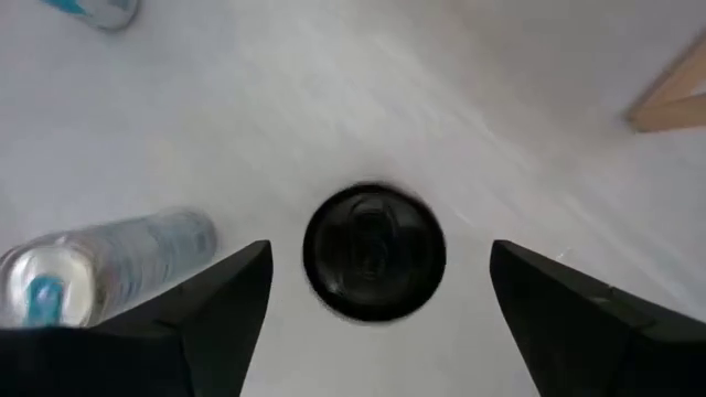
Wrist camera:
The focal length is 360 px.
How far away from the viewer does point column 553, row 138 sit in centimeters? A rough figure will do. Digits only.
28
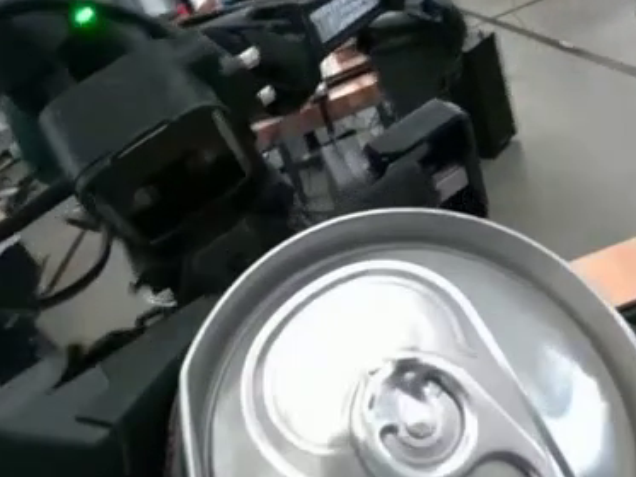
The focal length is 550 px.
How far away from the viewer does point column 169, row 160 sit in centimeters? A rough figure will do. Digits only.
16
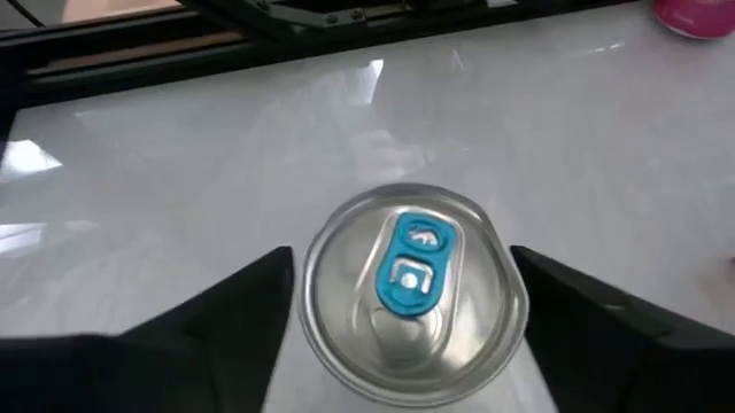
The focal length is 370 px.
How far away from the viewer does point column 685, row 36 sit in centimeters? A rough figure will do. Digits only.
31
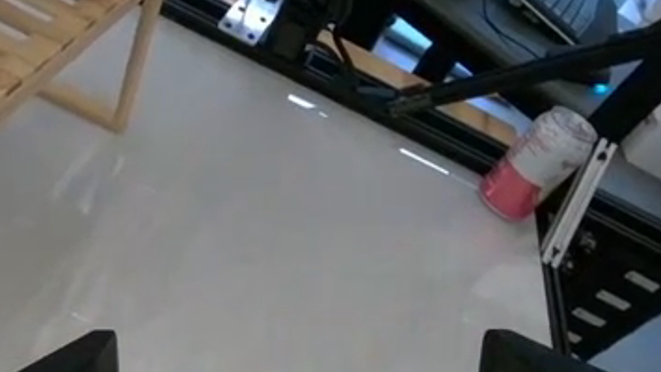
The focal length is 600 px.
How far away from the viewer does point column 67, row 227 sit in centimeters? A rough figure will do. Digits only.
44
